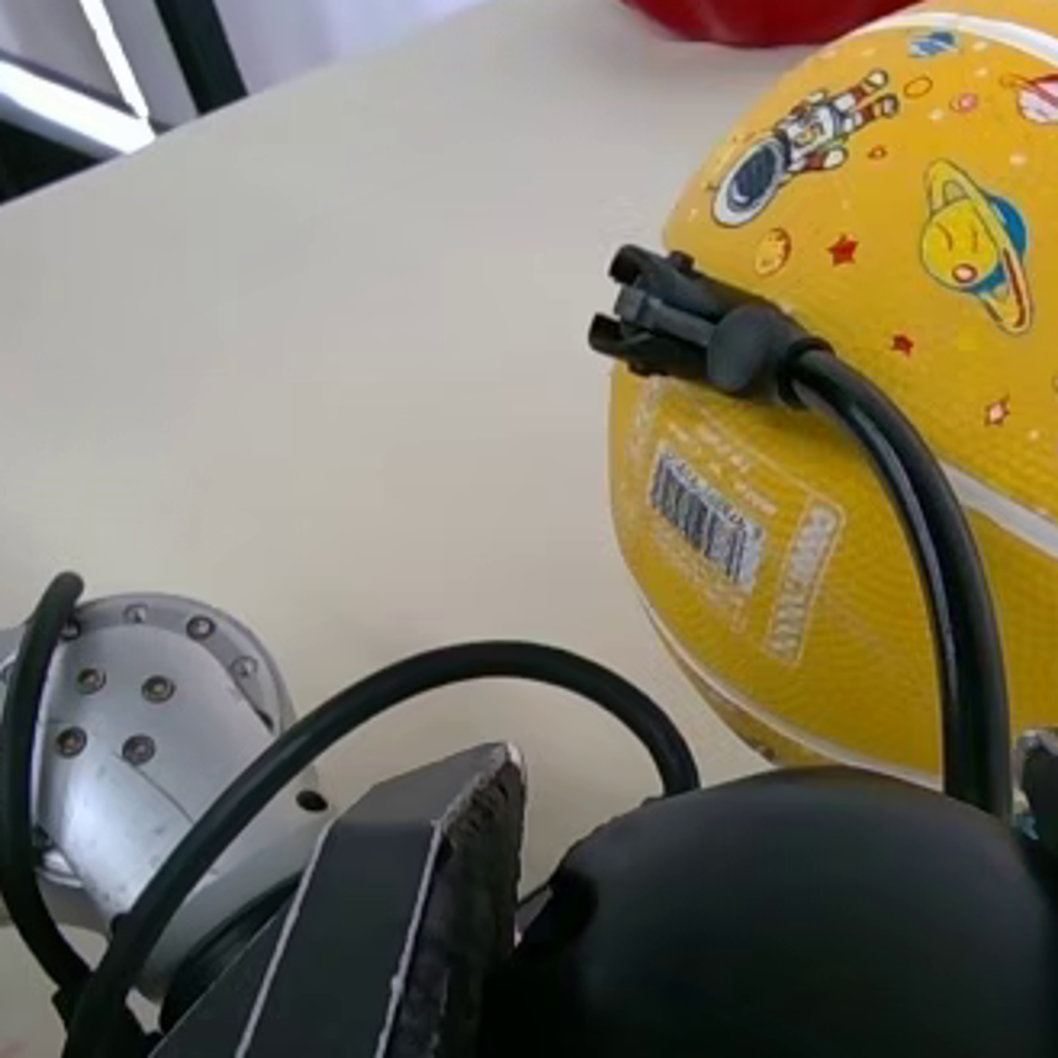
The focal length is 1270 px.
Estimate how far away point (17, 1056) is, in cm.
29.9
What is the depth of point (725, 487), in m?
0.23
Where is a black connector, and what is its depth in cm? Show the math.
Position in the image: (683, 323)
Edge pixels: (684, 377), (727, 287)
Span in pixels = √((727 − 684)² + (377 − 287)²) = 100 px
Actual span ≈ 1.5 cm
Distance from the camera = focal length × actual span / span in pixels = 1270 × 1.5 / 100 = 19.1 cm
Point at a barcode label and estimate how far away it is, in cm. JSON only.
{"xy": [689, 503], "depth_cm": 23.4}
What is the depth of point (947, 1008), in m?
0.07
